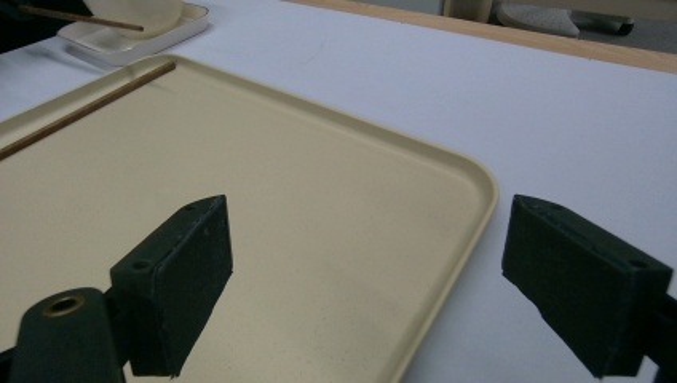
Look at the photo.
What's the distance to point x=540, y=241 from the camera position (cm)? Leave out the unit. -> 8.4
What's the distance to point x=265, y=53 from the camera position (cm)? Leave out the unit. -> 38.7
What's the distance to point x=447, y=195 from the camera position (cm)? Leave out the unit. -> 21.7
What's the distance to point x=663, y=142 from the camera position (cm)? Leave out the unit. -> 24.0
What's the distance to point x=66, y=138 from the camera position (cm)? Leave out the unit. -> 29.2
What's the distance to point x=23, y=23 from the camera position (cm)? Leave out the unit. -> 46.7
